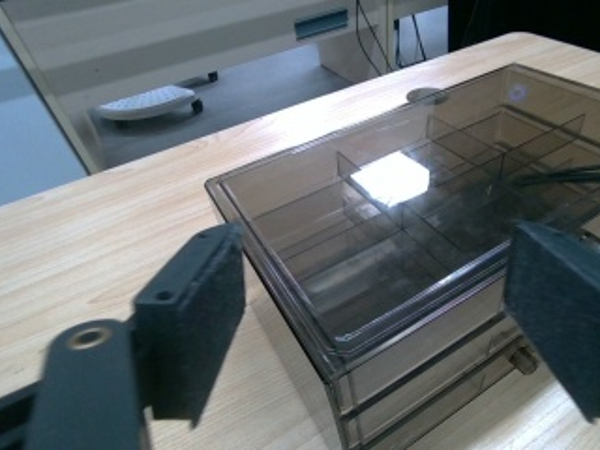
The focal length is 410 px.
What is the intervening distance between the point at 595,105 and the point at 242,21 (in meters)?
1.27

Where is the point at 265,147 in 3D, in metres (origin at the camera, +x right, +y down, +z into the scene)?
(-0.035, -0.081, 0.428)

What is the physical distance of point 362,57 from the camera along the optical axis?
1.64 m

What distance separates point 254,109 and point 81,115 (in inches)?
25.04

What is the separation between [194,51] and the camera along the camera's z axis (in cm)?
128.5

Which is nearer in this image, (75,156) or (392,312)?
(392,312)

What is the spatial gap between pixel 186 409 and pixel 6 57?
1.33m

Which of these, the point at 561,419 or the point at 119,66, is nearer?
the point at 561,419

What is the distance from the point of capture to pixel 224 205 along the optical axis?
0.649ft

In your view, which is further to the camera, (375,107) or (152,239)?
(375,107)

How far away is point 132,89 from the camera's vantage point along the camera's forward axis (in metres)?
1.28

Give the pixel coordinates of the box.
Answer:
(422, 233)

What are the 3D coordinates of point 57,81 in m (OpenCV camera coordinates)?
(-0.668, -0.397, 1.179)

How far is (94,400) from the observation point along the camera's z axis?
0.05 metres

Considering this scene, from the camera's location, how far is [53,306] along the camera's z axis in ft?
1.01

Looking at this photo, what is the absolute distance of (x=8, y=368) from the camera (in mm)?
273

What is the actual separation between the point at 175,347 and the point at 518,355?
0.19 metres

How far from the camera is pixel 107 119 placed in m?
1.75
